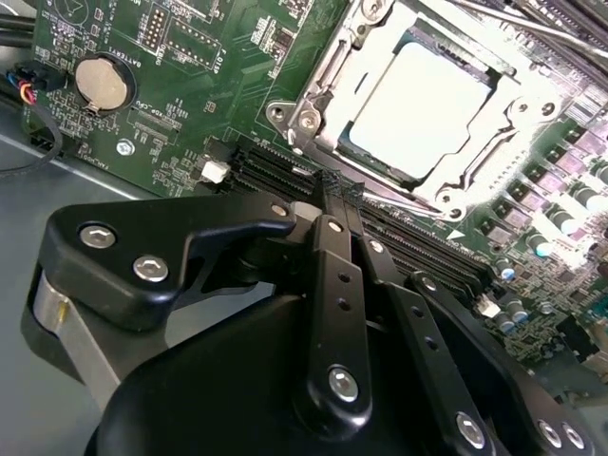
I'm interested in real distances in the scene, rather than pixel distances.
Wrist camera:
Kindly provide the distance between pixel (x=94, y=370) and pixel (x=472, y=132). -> 14.8 cm
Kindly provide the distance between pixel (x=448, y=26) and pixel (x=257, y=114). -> 7.9 cm
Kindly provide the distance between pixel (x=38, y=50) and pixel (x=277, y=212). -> 12.2 cm
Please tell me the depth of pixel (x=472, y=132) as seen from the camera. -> 15.0 cm
